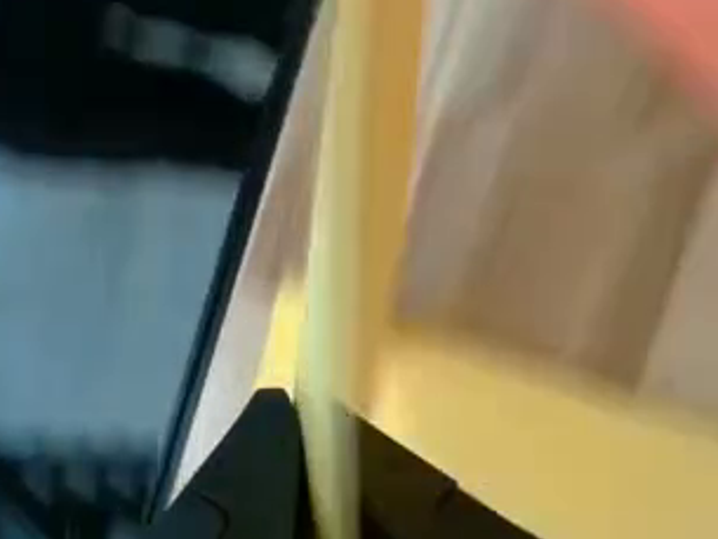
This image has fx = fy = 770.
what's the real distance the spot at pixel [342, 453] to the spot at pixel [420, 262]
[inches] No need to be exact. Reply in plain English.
About 12 in.
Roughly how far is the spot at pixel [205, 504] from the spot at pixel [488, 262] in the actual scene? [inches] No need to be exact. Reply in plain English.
roughly 12 in
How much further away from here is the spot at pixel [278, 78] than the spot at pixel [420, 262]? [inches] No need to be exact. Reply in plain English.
3 in more distance.
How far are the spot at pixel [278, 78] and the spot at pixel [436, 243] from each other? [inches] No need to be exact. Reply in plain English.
About 6 in, straight-line.
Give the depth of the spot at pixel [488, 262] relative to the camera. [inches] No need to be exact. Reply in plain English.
Roughly 14 in.
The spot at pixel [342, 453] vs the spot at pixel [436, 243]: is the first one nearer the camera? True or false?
True
